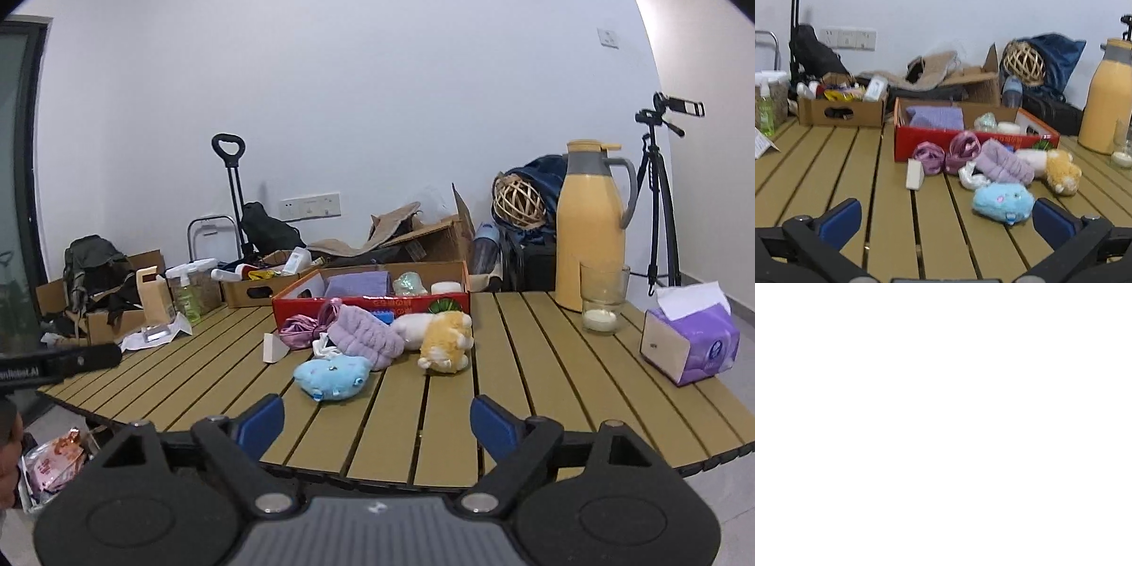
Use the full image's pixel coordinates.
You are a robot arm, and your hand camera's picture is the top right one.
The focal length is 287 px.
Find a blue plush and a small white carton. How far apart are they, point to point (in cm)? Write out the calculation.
Blue plush: pixel (1003, 205), depth ~ 35.2 cm
Small white carton: pixel (915, 175), depth ~ 42.1 cm
Difference across the image ~ 12.3 cm
Depth difference = 42.1 - 35.2 = 6.9 cm
Total distance = sqrt(difference across the image**2 + depth difference**2) = sqrt(12.3**2 + 6.9**2) = 14.1 cm
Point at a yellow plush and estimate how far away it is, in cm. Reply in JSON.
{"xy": [1062, 172], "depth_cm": 43.9}
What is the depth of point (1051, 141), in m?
0.537
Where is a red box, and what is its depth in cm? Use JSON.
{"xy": [937, 136], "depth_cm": 49.4}
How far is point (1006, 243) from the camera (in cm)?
32.3
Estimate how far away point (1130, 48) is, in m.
0.615
